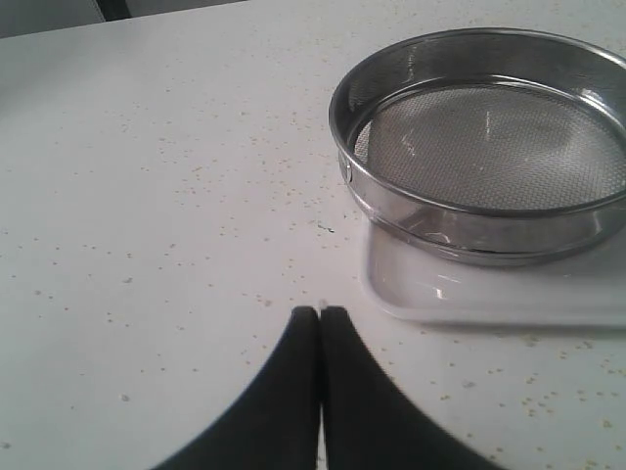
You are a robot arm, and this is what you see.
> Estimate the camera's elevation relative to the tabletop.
It's 23.4cm up.
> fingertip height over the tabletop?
I'd estimate 12.9cm.
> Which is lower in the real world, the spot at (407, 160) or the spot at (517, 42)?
It's the spot at (407, 160).
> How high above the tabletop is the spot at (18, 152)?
Its height is 0.0cm.
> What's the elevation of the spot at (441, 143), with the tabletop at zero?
It's 1.9cm up.
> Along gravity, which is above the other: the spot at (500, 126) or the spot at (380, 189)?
It's the spot at (380, 189).
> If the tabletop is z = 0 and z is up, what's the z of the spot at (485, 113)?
Its height is 1.7cm.
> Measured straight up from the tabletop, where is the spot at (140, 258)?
Its height is 0.0cm.
